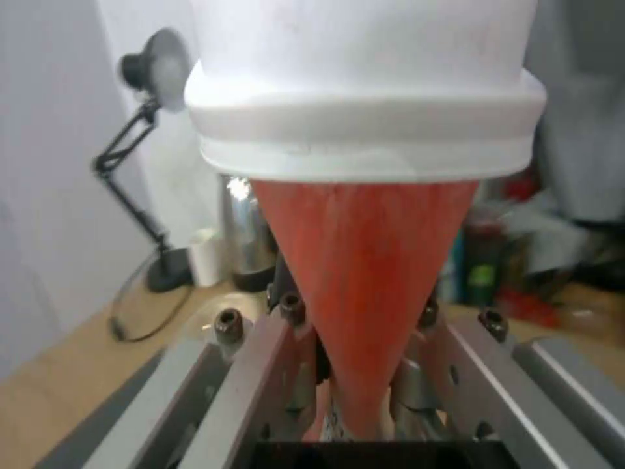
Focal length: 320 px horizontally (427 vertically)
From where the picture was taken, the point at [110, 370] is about 62.6 centimeters away.
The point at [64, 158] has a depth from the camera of 95.1 centimeters.
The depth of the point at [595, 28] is 122.8 centimeters.
